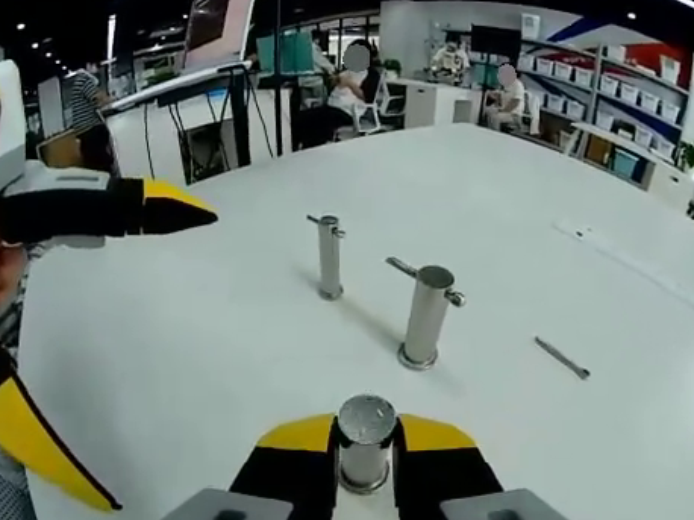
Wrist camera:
the depth at the metal pin @ [368, 420] (centimeters)?
~9.9 cm

Which one is deeper in the image, the end pin @ [329, 253] or the surface at [221, 355]?
the end pin @ [329, 253]

What's the depth to the loose cotter pin @ [559, 355] (centimeters)?
~18.6 cm

Estimate how far the surface at [535, 376] lies from the end pin @ [329, 253] in the physical scene. (Unit: centimeters)
~16.5 cm

